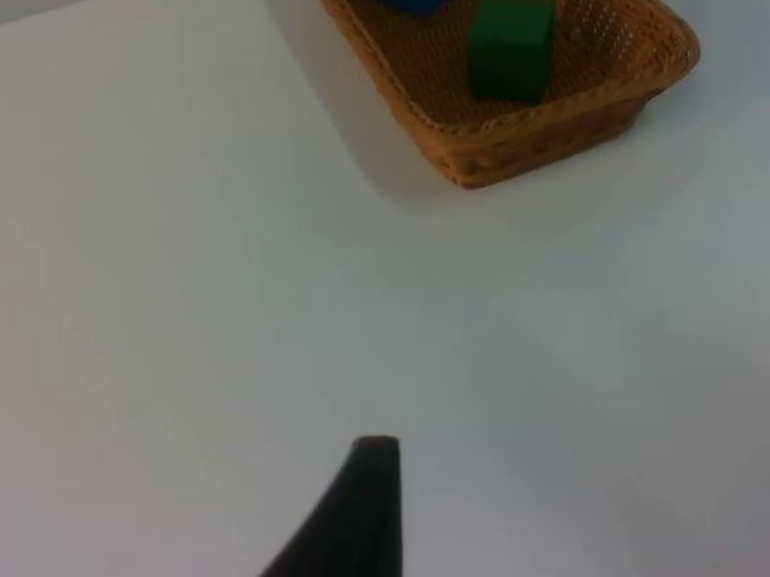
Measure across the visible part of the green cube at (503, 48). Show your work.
Real size: about 5.6 cm
Edge pixels: (468, 46), (553, 51)
Size in pixels = sqrt((553 - 468)^2 + (51 - 46)^2) = 85 px
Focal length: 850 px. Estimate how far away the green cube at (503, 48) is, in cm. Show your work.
Distance = focal length * real size / size in pixels = 850 * 5.6 / 85 = 56.0 cm
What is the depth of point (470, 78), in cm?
57.6
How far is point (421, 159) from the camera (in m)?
0.567
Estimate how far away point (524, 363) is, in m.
0.463
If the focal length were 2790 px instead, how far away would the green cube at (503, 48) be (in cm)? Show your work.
Distance = focal length * real size / size in pixels = 2790 * 5.6 / 85 = 183.8 cm
